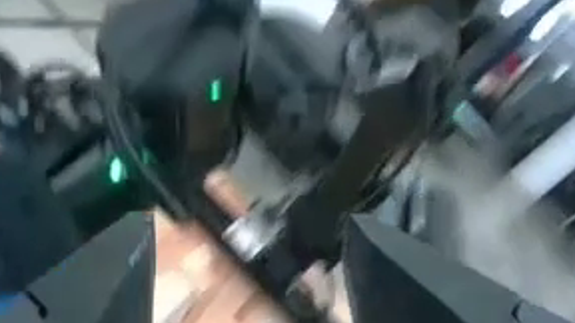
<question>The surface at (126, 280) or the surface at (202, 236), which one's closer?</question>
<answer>surface at (126, 280)</answer>
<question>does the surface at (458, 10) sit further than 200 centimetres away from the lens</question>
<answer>no</answer>
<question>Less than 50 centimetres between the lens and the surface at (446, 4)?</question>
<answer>no</answer>
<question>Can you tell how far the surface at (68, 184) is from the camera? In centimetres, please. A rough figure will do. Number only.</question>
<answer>31</answer>
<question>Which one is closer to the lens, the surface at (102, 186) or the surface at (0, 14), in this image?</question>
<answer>surface at (102, 186)</answer>
